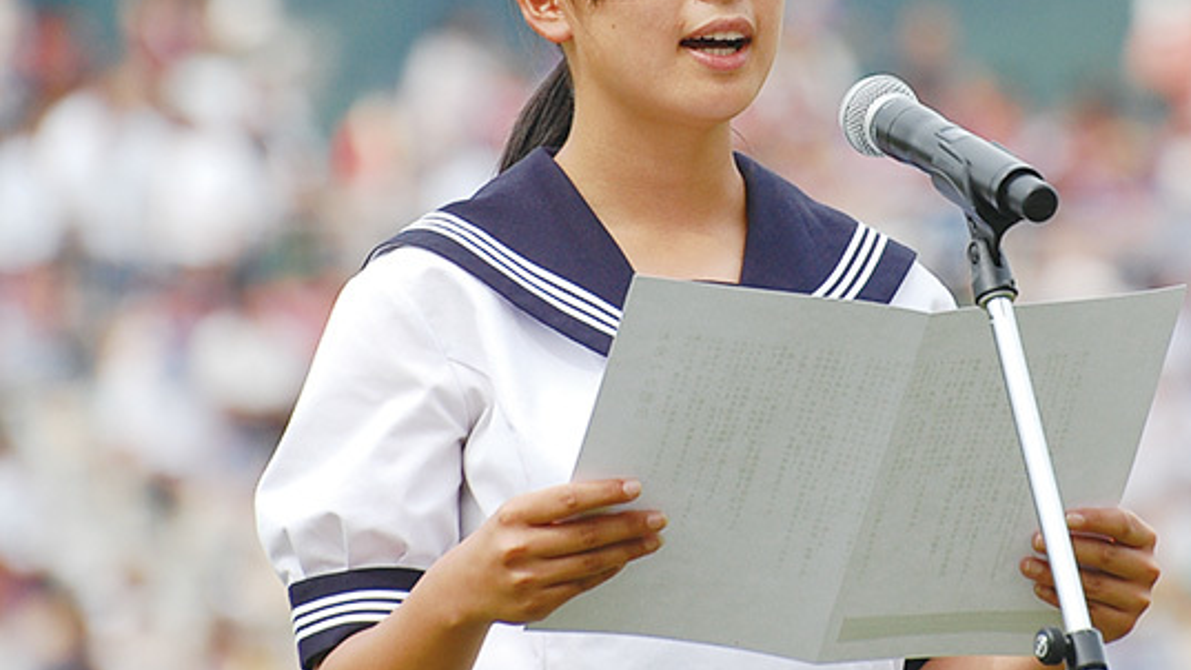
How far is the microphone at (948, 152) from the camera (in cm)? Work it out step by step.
Opposite edges: (847, 92), (1044, 222)
True size across the view ~ 15.6 cm
Size in the image = sqrt((1044 - 847)**2 + (222 - 92)**2) = 236 px
Focal length ~ 11170 px
Depth = focal length * true size / size in the image = 11170 * 15.6 / 236 = 738.4 cm
